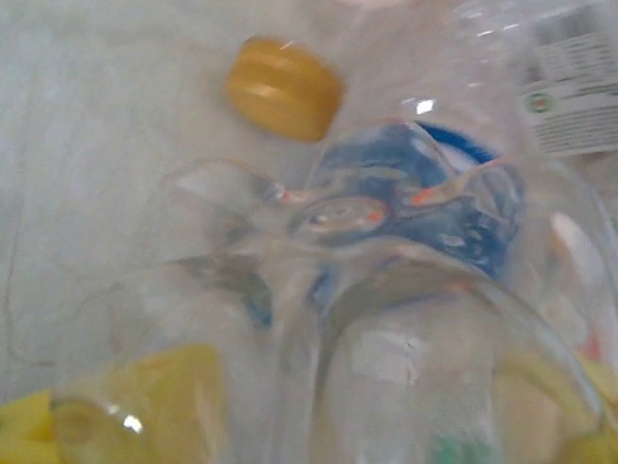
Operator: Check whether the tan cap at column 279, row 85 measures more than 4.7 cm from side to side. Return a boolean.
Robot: false
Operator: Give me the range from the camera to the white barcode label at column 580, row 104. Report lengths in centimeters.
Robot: The camera is 25.2 cm from the white barcode label at column 580, row 104.
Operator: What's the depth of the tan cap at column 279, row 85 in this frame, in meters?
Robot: That's 0.158 m.
